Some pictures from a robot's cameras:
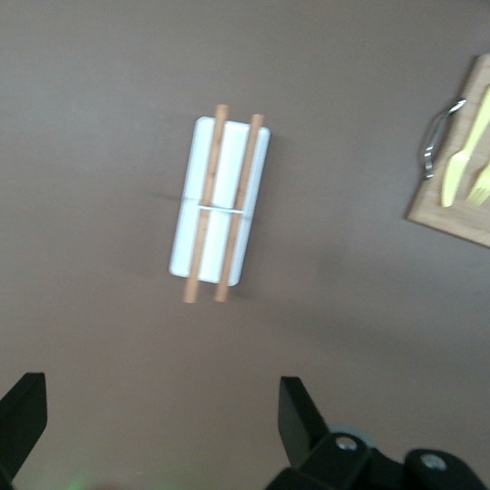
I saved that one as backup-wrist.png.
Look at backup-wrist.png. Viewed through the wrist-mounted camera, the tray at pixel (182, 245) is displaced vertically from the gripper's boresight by 3 cm up.
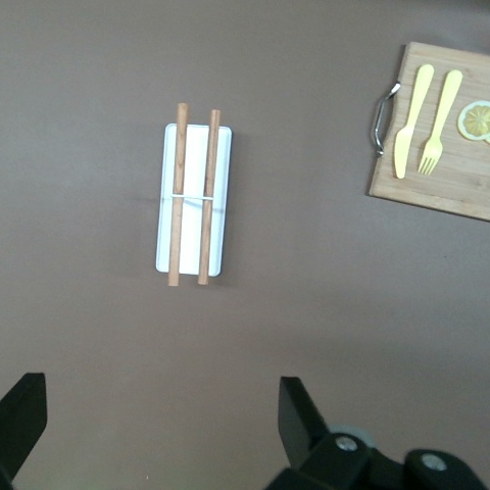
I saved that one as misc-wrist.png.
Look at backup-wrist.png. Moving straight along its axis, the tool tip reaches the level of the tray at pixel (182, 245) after 45 cm.
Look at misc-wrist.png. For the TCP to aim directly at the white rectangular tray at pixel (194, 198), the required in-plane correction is 2 cm to the right and 10 cm up.
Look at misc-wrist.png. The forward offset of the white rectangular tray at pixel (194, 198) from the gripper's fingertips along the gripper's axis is 41 cm.
